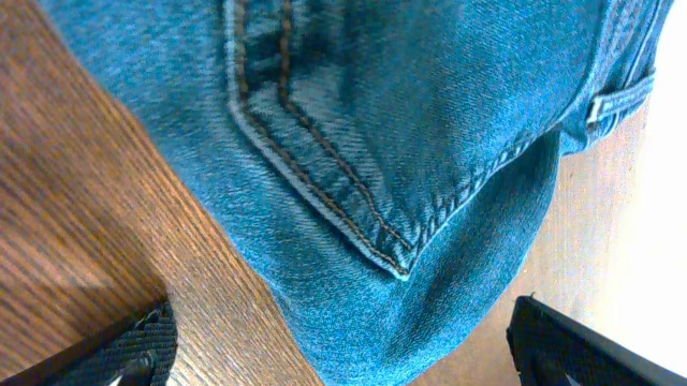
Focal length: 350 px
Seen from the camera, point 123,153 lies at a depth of 85 millimeters.
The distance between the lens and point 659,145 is 393 millimeters.
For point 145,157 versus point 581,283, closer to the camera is point 145,157.
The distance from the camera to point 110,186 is 84 millimeters.
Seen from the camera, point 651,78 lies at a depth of 196 millimeters.
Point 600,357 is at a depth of 63 millimeters.
